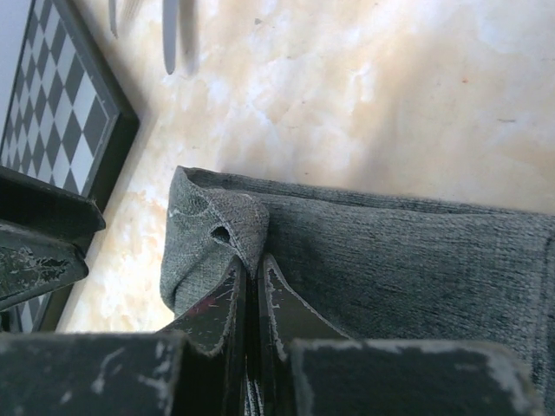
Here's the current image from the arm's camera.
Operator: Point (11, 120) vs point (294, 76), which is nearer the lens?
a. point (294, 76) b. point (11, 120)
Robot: a
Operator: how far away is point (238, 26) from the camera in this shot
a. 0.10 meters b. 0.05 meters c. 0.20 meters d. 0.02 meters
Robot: c
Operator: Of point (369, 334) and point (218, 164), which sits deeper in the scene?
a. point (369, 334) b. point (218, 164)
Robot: b
